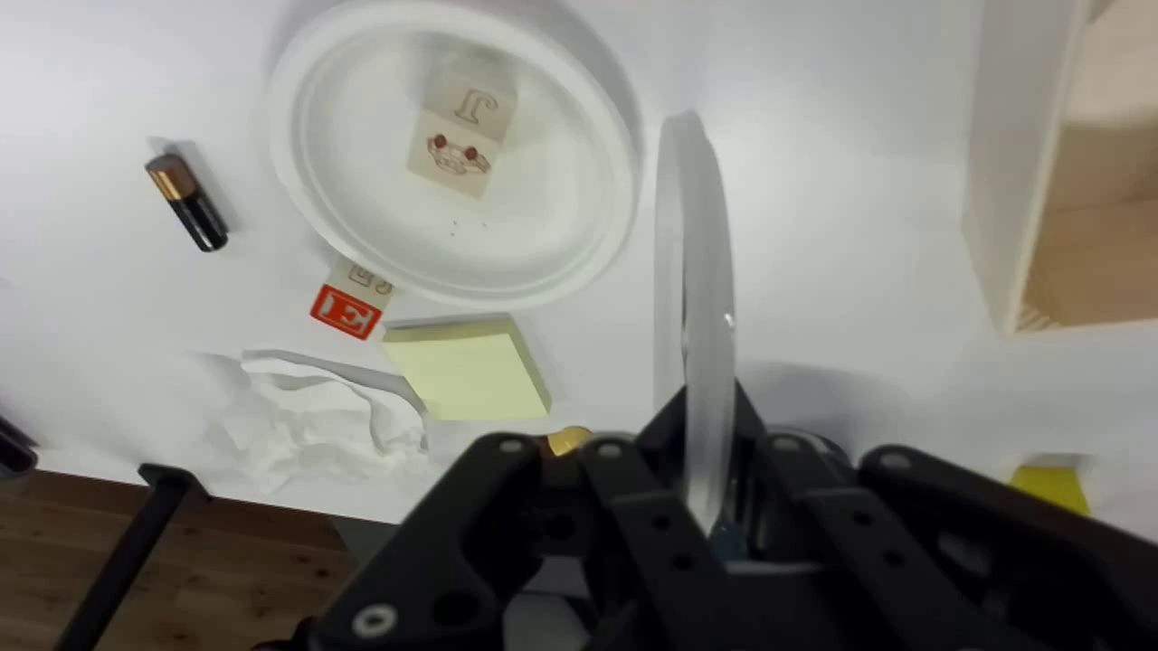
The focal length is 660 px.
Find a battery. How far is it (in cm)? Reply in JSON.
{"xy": [188, 203], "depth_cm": 30.3}
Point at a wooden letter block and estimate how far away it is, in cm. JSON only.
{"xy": [461, 136], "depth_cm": 24.5}
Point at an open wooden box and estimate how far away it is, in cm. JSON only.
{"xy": [1018, 182], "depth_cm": 20.7}
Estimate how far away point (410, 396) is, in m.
0.42
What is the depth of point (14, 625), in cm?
191.4
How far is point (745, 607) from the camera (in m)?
0.08
